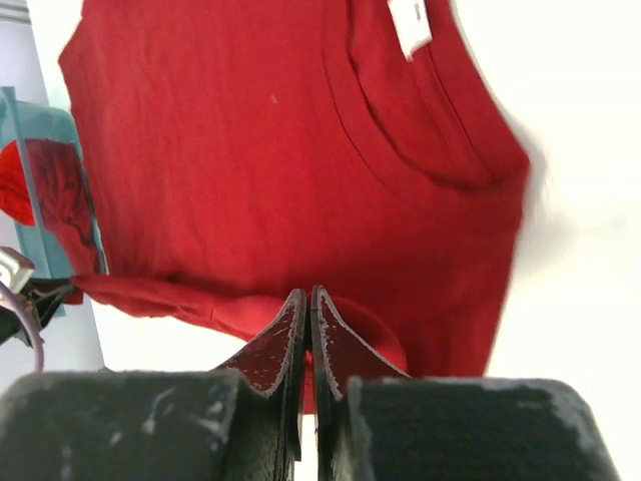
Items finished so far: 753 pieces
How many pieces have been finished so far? So far, 753 pieces have been finished.
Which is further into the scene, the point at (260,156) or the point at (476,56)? point at (260,156)
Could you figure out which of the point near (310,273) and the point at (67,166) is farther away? point at (67,166)
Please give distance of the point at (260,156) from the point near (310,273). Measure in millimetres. 95
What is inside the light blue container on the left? Red cloth
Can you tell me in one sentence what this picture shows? A red garment lies on a white surface below a dark gripper, while another gripper at the left holds its edge near a light blue bin with red cloth in it.
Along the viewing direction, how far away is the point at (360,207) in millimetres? 222
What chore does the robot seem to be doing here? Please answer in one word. Folding
